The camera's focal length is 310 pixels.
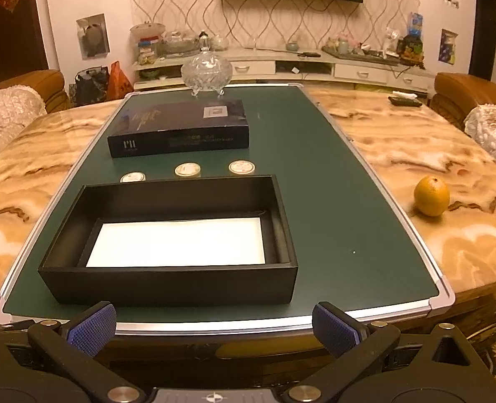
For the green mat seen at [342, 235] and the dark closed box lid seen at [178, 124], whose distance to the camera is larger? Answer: dark closed box lid
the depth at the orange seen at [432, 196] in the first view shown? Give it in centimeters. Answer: 43.0
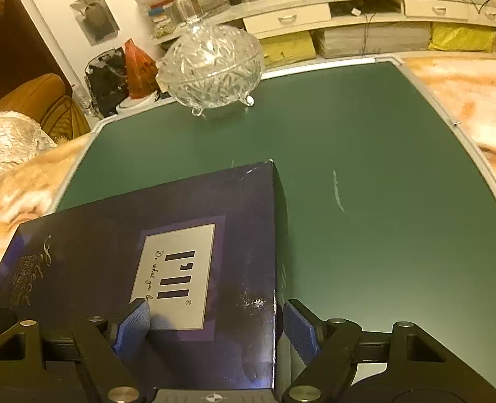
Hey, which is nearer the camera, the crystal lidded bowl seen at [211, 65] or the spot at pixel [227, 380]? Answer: spot at pixel [227, 380]
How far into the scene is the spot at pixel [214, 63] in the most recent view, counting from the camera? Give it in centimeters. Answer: 37.1
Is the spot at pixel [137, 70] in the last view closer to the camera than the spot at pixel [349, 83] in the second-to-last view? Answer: yes
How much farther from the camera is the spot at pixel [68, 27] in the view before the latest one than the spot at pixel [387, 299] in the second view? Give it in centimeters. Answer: 167.1
